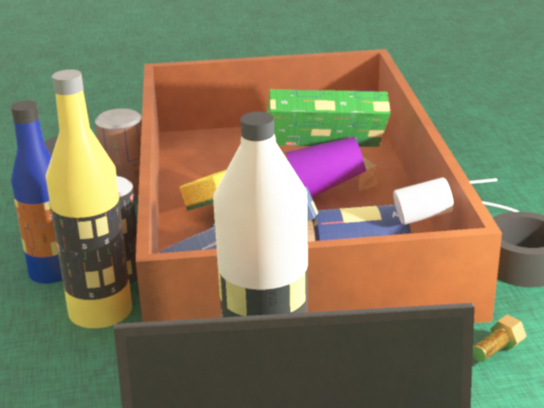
Give the depth of the box at pixel (328,116) relative to the camera. Measure in centimetres. 128 centimeters
When you look at this picture and think about how far things are from the camera, which would you say is nearer, pixel (249,388) or pixel (420,228)? pixel (249,388)
Figure out whether the cup at pixel (326,164) or the bottle at pixel (86,214) is nearer the camera. the bottle
What's farther from the viewpoint: the can at pixel (121,142) or pixel (62,192)? the can at pixel (121,142)
closer to camera: pixel (180,352) or pixel (373,267)? pixel (180,352)
